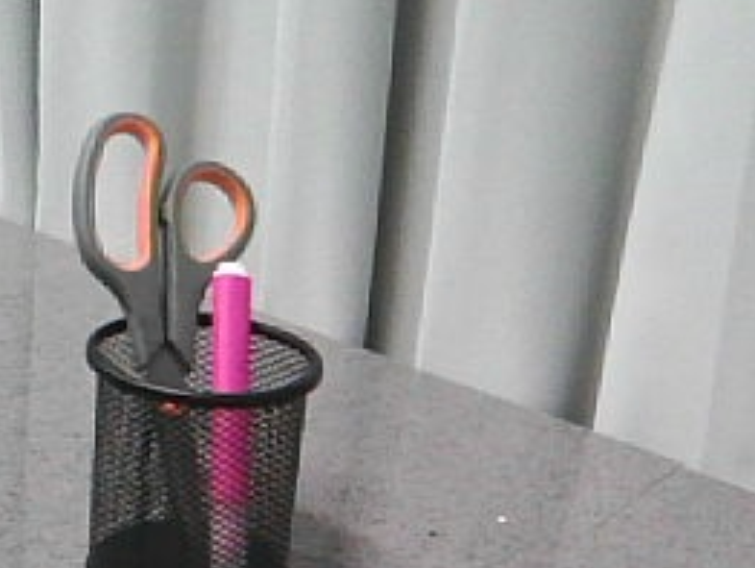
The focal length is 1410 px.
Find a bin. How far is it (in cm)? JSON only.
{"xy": [203, 482], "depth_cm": 52.8}
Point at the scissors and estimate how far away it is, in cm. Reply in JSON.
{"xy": [157, 223], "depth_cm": 54.9}
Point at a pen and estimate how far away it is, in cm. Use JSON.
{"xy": [231, 338], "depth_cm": 55.5}
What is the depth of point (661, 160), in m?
0.718
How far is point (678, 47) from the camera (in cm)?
69.5
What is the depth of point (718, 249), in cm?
70.3
